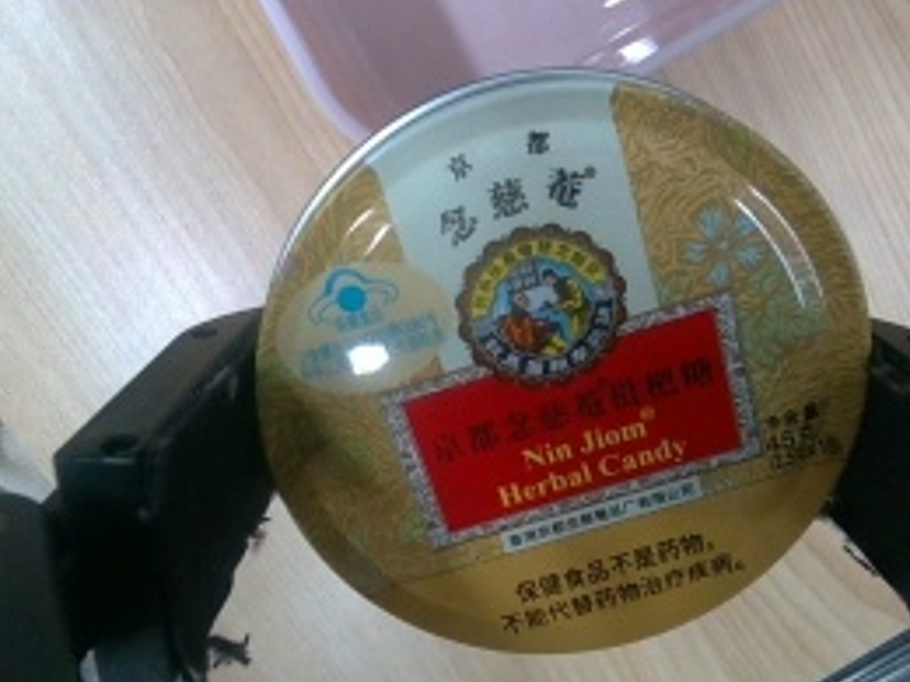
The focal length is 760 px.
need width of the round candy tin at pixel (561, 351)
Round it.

Around 0.07 m

